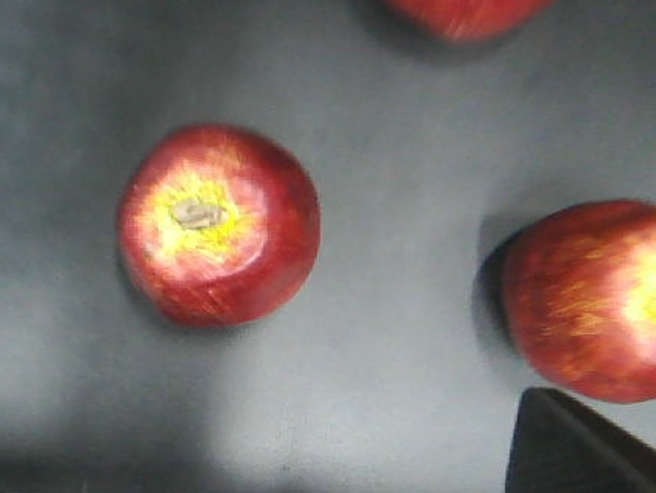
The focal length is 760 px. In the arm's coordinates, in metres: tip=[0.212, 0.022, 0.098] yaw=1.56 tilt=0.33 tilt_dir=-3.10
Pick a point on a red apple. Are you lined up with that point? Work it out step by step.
Red apple: at (219, 213)
Going straight down, the gripper lands at: (246, 327)
Offset right in the image ≈ -0.010 m
Offset up in the image ≈ 0.040 m
Image right, in the arm's axes = (cos(yaw), sin(yaw)) = (cos(1.56), sin(1.56)) = (0.011, 1.000)
Image up, in the arm's axes = (-sin(yaw), cos(yaw)) = (-1.000, 0.011)
Move = offset right × image right + offset up × image up = -0.010 × (0.011, 1.000) + 0.040 × (-1.000, 0.011) = (-0.040, -0.010) m
Target = tip + move = (0.212, 0.022) + (-0.040, -0.010) = (0.172, 0.012) m
Distance to move = √((-0.040)² + (-0.010)²) = 0.041 m
Lined up (within 0.02 m)? 0.041 ≥ 0.02, so no
